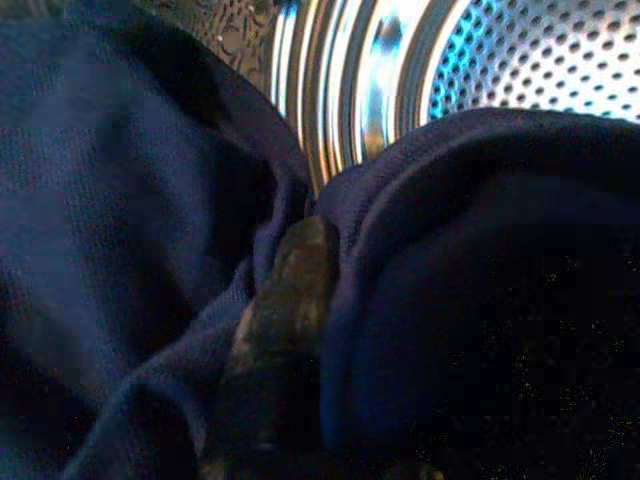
Q: I'd like the distance from the camera to the open washer drum @ (520, 60). Use mm. Number only.
A: 347
Q: I'd like the distance from the camera to the spot at pixel (376, 46). Use mm. Number only.
A: 378
Q: I'd like the distance from the camera to the spot at pixel (313, 81). Use mm. Number only.
A: 394
Q: I'd like the distance from the camera to the spot at pixel (312, 145). Use mm. Number only.
A: 420
Q: I'd like the distance from the camera to the spot at pixel (580, 28). Use mm. Number only.
A: 324
Q: I'd like the distance from the camera to the spot at pixel (540, 37). Use mm. Number only.
A: 337
Q: What's the depth of the spot at pixel (308, 139) in this frame? Use mm. Number only.
A: 418
